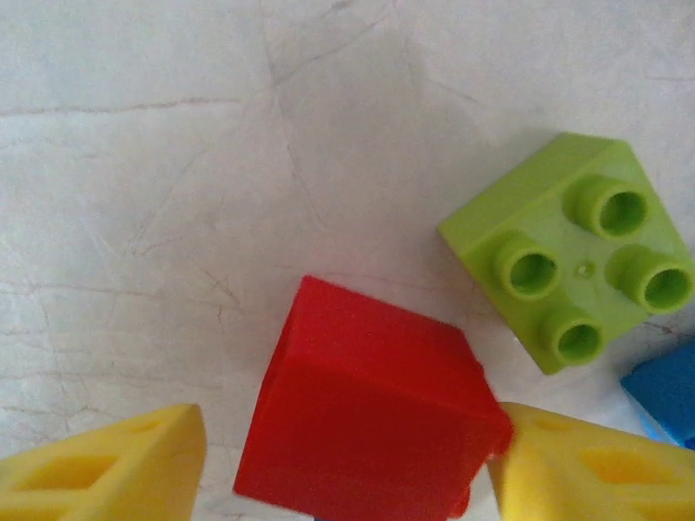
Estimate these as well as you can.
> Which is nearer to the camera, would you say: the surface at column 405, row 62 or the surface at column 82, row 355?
The surface at column 405, row 62.
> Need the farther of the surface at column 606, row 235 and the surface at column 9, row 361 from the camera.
The surface at column 9, row 361.
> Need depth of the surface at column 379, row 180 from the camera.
8.8 cm.
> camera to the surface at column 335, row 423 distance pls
6.9 cm.
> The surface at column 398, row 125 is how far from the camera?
8.4 cm.
